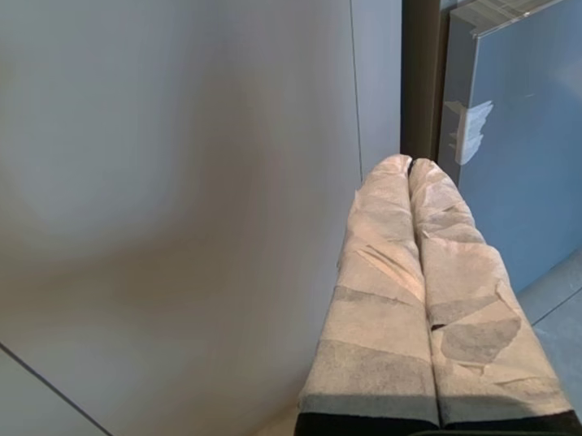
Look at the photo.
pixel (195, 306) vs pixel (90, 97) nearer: Pixel (90, 97)
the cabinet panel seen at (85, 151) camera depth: 49.7 cm
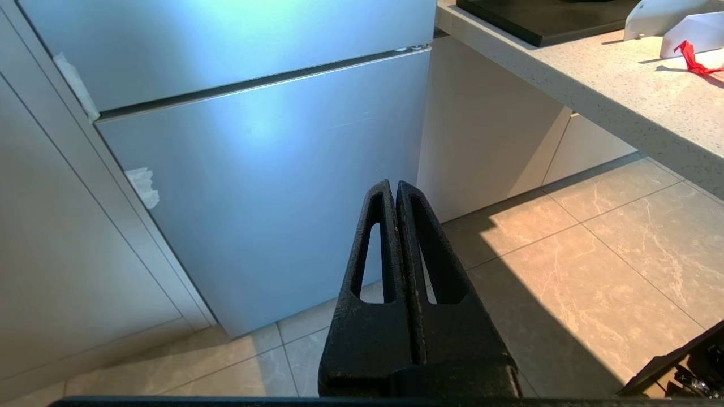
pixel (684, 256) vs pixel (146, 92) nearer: Pixel (146, 92)
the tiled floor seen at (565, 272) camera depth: 126.1 cm
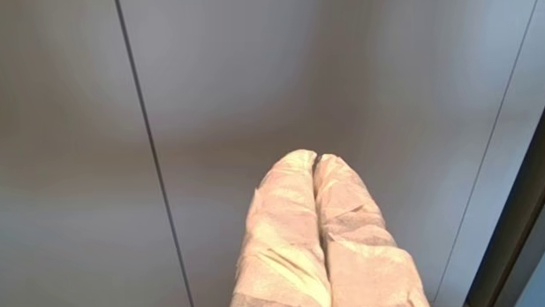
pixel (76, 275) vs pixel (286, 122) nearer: Pixel (286, 122)
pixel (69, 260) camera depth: 82.7 cm
